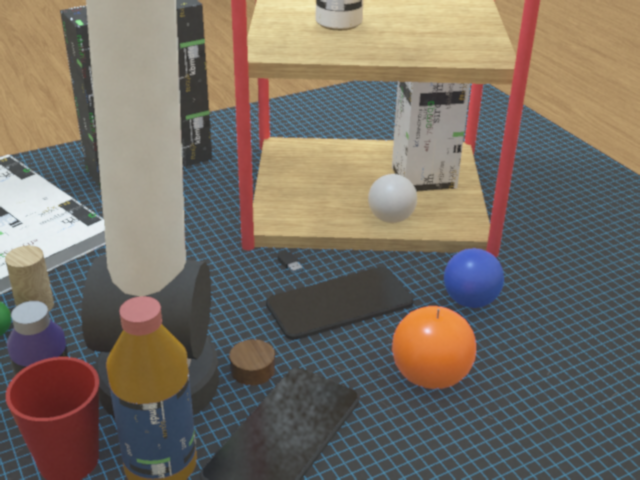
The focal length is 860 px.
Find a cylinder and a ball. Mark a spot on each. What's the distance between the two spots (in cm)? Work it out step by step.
Cylinder: pixel (252, 362), depth ~ 81.3 cm
Ball: pixel (473, 278), depth ~ 87.9 cm
Difference across the image ~ 23.4 cm
Depth difference = 87.9 - 81.3 = 6.6 cm
Distance = sqrt(difference across the image**2 + depth difference**2) = sqrt(23.4**2 + 6.6**2) = 24.3 cm
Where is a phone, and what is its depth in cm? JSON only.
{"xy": [284, 430], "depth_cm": 76.0}
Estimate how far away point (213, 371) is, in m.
0.787
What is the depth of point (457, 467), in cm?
73.9
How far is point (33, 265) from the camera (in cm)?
86.1
